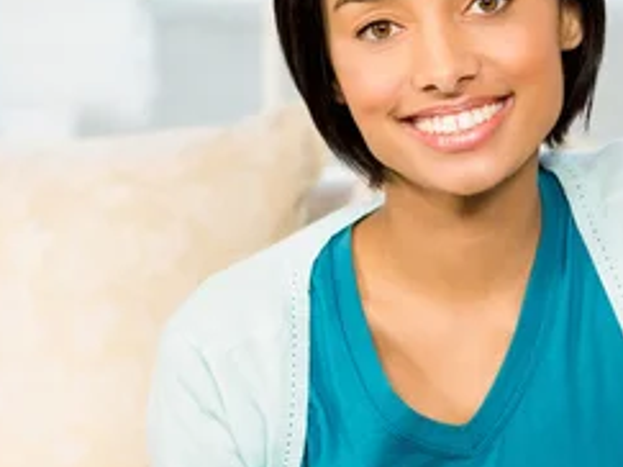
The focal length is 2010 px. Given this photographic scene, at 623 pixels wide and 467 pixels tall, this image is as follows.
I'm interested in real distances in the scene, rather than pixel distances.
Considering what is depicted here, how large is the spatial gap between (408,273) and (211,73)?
1.30m

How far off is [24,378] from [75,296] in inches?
3.8

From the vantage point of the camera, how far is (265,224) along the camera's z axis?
206 centimetres

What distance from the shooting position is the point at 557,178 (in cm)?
158

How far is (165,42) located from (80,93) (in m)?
0.17

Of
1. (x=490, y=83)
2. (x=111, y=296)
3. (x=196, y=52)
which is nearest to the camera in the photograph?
(x=490, y=83)

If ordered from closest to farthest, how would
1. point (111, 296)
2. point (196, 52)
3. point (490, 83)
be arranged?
1. point (490, 83)
2. point (111, 296)
3. point (196, 52)

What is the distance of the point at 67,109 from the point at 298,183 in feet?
3.08

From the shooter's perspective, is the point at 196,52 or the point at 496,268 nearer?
the point at 496,268

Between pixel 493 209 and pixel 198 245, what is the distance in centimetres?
59

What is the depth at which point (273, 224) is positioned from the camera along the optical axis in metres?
2.06

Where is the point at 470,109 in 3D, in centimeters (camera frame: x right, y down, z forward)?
(11, -9, 142)

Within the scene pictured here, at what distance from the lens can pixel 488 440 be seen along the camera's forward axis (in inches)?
57.4

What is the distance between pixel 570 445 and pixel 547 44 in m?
0.29

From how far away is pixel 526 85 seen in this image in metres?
1.42

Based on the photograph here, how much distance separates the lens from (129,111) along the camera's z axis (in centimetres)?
294

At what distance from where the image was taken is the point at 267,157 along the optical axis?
6.83 feet

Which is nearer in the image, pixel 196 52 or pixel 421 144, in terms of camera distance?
pixel 421 144

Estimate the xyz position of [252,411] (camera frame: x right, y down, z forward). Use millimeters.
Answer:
(-44, 133, 1502)

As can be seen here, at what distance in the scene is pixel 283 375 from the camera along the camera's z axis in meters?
1.50

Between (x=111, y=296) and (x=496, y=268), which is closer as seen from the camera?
(x=496, y=268)

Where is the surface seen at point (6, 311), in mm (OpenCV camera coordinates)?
(-309, 79, 2026)

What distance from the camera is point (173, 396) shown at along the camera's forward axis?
4.99 feet
